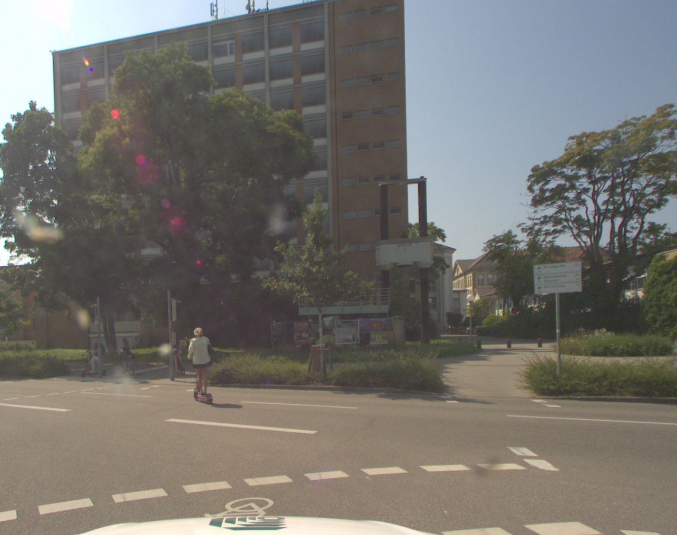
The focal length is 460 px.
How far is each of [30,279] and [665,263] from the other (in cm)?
4020

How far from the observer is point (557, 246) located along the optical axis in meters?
45.5

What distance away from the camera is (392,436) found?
7.28 m

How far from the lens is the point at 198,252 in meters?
27.2

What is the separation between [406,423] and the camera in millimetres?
8484

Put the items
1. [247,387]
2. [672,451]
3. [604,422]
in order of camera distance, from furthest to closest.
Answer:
[247,387] → [604,422] → [672,451]

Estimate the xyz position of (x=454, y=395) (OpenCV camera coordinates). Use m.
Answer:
(2.95, 3.39, 12.79)

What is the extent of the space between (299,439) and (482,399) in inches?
261

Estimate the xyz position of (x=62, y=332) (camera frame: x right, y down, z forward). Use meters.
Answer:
(-27.43, 6.01, 40.98)

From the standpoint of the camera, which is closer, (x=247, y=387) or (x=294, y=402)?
(x=294, y=402)

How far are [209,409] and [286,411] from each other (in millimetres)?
1821

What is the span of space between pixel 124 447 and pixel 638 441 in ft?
24.6

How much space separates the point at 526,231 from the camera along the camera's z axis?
43.5 meters

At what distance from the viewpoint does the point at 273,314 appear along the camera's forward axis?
32700 mm

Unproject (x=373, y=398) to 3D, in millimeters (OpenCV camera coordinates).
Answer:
(848, 3370, 12169)

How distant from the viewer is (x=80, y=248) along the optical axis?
2307cm

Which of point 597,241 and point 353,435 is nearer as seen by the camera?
point 353,435

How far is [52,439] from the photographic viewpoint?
6.33 meters

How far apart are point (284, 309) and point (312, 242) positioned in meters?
18.5

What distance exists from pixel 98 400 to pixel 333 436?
784 cm

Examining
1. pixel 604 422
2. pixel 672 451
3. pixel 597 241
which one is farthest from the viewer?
pixel 597 241

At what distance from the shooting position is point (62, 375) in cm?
1946

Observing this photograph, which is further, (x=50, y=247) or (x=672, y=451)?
(x=50, y=247)
